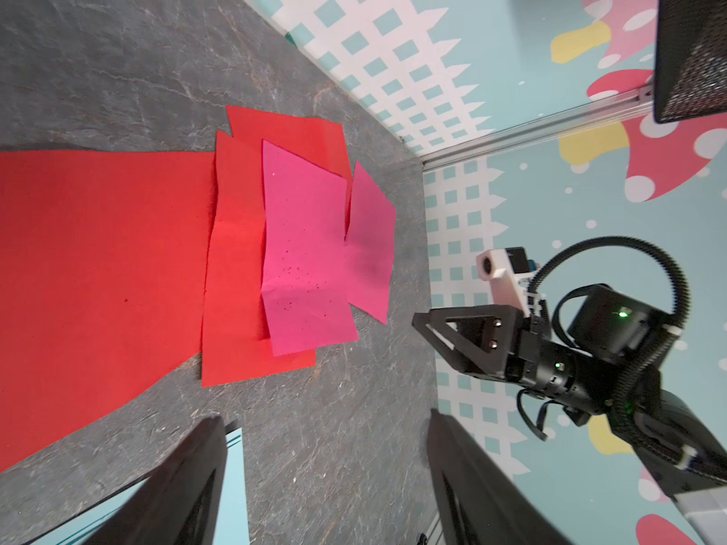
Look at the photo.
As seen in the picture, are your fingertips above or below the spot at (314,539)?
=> Above.
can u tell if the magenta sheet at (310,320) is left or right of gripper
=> Left.
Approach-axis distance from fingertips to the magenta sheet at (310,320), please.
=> 214 millimetres.
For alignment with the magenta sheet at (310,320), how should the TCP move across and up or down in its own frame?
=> 13 millimetres to the left and 117 millimetres down.
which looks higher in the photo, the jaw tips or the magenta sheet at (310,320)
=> The magenta sheet at (310,320).
